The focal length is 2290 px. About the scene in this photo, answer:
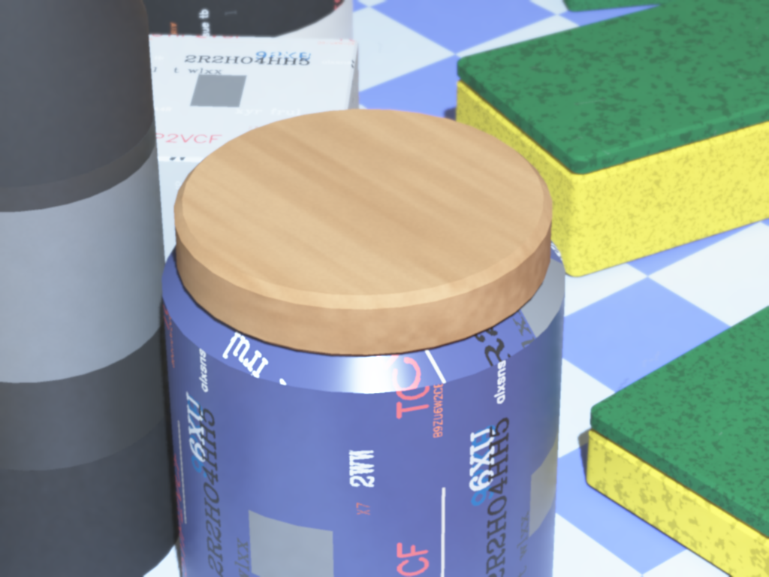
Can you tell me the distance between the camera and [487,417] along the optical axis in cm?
47.9

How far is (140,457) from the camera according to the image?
1.756ft

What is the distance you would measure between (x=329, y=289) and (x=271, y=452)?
0.134ft

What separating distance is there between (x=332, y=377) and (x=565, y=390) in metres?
0.161

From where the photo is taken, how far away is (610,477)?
57.1 centimetres

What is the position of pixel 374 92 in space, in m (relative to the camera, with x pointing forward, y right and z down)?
(0.757, -0.003, -0.065)

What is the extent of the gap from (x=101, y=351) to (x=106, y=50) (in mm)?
72

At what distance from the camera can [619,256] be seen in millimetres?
663

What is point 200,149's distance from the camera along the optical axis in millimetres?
579

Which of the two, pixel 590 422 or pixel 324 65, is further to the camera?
pixel 324 65

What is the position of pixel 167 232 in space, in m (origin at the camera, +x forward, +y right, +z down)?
(0.587, -0.056, -0.014)

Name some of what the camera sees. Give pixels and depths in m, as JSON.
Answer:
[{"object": "jar", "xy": [365, 352], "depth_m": 0.464}]

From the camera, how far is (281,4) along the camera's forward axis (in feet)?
2.290

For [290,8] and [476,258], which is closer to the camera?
[476,258]

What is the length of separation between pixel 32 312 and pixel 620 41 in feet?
0.852

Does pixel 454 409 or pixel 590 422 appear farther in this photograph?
pixel 590 422

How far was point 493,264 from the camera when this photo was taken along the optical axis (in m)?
0.468

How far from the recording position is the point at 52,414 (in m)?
0.515
